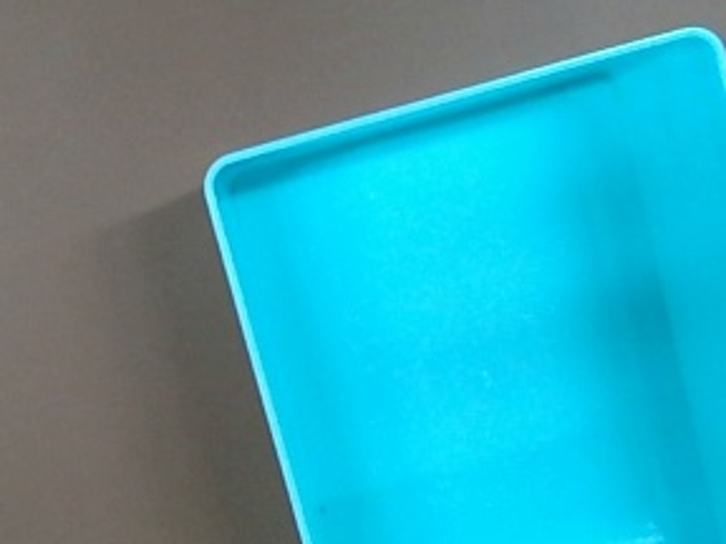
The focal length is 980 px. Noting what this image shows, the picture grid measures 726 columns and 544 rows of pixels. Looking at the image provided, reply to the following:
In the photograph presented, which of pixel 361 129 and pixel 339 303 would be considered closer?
pixel 361 129

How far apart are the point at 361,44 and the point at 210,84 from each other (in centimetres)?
8.6

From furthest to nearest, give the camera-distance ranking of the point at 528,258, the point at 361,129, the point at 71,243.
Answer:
the point at 528,258 > the point at 71,243 > the point at 361,129

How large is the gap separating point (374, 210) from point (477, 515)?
0.184 meters

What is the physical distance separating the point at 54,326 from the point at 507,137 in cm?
27.3

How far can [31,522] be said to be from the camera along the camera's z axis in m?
0.541

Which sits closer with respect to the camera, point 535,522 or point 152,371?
point 152,371

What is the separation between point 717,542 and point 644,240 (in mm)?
180

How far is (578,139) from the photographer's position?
560 millimetres

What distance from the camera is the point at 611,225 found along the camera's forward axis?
0.568m

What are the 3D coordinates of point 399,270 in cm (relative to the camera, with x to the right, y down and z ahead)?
(1.8, -0.1, 55.4)

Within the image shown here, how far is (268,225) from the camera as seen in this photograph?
54.0 cm

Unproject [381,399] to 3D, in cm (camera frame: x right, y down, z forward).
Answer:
(0.9, 7.1, 56.0)

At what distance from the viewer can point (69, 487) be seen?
54.2 centimetres

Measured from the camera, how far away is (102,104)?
1.716 ft

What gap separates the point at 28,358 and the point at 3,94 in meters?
0.149

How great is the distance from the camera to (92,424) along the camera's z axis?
1.771 ft

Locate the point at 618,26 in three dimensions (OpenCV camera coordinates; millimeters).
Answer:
(138, -136, 560)

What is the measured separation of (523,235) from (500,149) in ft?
0.162

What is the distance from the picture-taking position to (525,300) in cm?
56.5

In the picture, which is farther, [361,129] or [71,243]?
[71,243]

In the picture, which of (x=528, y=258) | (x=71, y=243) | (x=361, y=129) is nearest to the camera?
(x=361, y=129)

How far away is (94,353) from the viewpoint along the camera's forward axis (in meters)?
0.536
